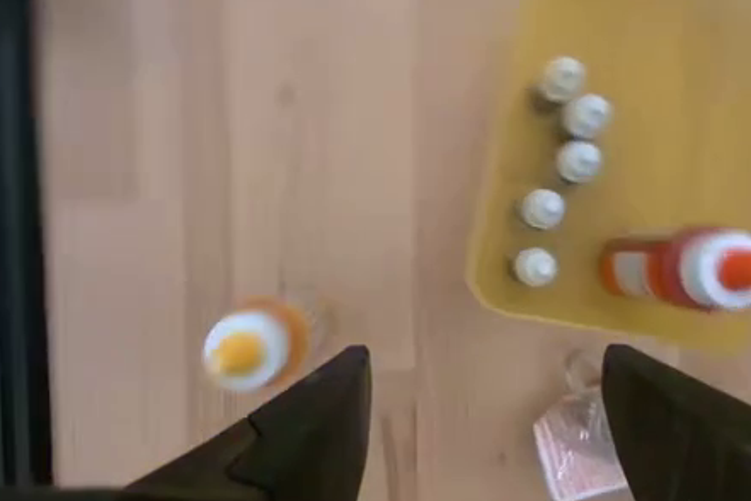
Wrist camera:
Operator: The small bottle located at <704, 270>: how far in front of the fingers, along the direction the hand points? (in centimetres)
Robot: about 9.0 cm
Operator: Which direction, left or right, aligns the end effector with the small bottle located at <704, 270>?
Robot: right
